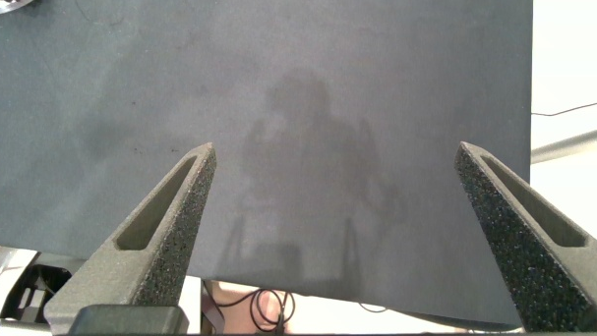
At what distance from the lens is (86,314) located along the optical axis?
6.1cm

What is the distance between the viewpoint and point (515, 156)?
33.2cm

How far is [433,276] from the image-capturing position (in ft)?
0.99

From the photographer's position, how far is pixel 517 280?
8.7 cm

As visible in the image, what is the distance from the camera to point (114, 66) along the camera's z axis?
1.001 feet

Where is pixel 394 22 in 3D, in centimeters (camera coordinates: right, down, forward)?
(10.6, -16.0, 34.5)

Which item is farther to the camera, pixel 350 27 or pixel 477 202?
pixel 350 27

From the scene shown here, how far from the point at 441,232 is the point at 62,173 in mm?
354

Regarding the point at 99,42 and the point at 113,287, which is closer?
the point at 113,287

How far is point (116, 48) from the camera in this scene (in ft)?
1.01

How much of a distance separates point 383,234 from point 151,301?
0.26 m

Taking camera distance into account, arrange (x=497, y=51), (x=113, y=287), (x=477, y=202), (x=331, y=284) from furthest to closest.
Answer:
(x=497, y=51)
(x=331, y=284)
(x=477, y=202)
(x=113, y=287)

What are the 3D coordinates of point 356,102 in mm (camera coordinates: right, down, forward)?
(59, -67, 324)

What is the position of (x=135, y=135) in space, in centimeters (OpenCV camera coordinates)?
(-15.0, -3.0, 29.6)

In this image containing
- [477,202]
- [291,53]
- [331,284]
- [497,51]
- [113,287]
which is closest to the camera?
[113,287]

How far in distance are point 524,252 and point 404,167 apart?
24.1 cm

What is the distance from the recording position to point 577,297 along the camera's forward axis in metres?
0.07

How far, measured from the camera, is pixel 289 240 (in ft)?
0.97

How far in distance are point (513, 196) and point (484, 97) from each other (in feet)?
0.97

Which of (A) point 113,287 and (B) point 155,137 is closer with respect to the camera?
(A) point 113,287

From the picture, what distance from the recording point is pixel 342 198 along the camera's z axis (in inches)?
12.06

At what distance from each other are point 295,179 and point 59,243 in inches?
8.25

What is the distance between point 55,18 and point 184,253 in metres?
0.34
